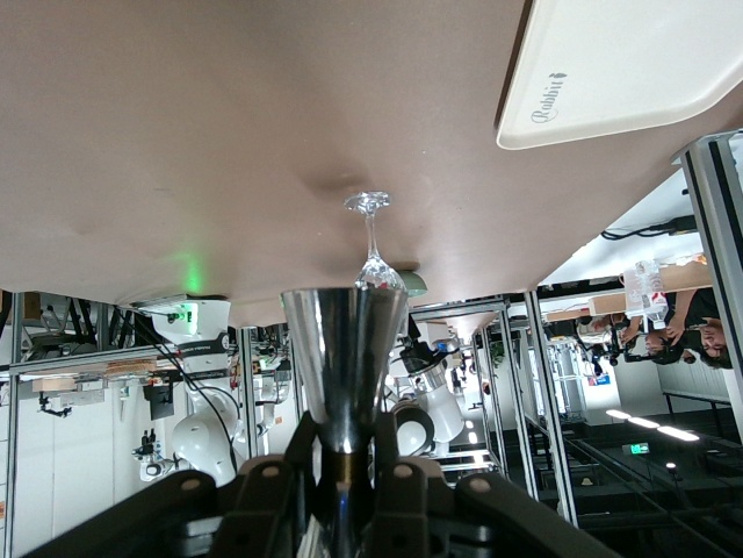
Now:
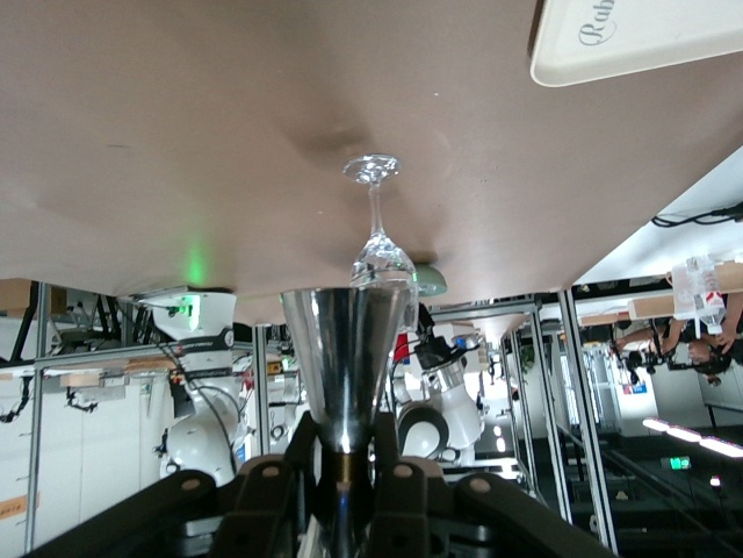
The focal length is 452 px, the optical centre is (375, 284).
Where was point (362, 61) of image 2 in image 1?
[369, 132]
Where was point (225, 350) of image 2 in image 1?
[222, 353]
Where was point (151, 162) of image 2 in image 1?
[186, 199]
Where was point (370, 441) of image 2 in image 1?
moved
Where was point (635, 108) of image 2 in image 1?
[578, 158]
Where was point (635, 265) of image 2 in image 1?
[593, 268]
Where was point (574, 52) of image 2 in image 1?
[528, 127]
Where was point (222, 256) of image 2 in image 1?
[225, 269]
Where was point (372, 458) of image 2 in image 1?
moved
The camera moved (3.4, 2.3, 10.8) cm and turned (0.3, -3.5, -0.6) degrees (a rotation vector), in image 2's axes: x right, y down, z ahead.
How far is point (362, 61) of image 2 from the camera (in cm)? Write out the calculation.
In image 1: (369, 132)
Lens distortion: small
With the camera's turn undone = (369, 132) rotated by (-0.3, 3.5, 0.6) degrees = (398, 135)
Disparity in y = 135 - 61 = 74 px
Pixels from centre = 135 - 284 = -149 px
Depth = (focal length * move down - pixels from centre * move ahead) / disparity = (452 * 2.3 - (-149) * 10.8) / 74 = (1039.6 - (-1609.2)) / 74 = 2648.8 / 74 = 35.8 cm
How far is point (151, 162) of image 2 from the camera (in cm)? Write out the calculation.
In image 1: (186, 199)
Lens distortion: small
With the camera's turn undone = (186, 199) rotated by (-0.3, 3.5, 0.6) degrees = (219, 202)
Disparity in x = 219 - 151 = 68 px
Pixels from centre = 219 - 375 = -156 px
Depth = (focal length * move right - pixels from centre * move ahead) / disparity = (452 * 3.4 - (-156) * 10.8) / 68 = (1536.8 - (-1684.8)) / 68 = 3221.6 / 68 = 47.4 cm
